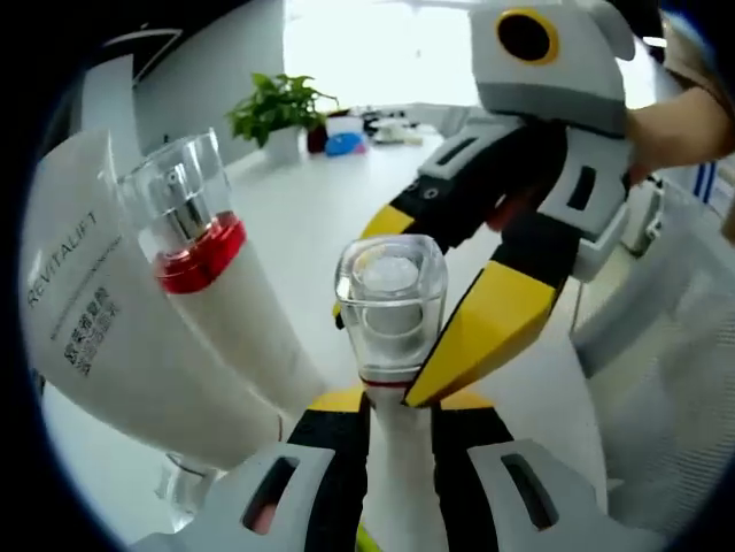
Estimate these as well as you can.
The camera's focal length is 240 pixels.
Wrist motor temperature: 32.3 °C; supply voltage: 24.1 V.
Let me know the depth of the red-collared pump bottle at (190,224). (Unit: inches) Format: JSON -> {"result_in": 2.4}
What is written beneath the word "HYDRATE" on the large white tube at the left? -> The large word on the white tube at the left is "REVITALIFT", not "HYDRATE".
Which is closer to the camera if you compare the surface at (310,234) and the surface at (368,76)? Format: JSON -> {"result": "surface at (310,234)"}
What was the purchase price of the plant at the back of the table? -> The photo cannot show its price.
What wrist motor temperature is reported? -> 32.3 °C.
What distance separates the surface at (327,191) from the camera? (Unit: inches) Format: JSON -> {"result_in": 17.3}
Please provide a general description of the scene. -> Two grippers with yellow and black fingers are positioned around a white container with a clear cap, above a white table. Other white cosmetic containers stand at the left, while a plant and assorted items sit toward the back near a bright window. Part of a person's arm is visible at the upper right.
Estimate depth: the potted plant at (281,109). (Unit: inches) Format: JSON -> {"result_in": 21.9}
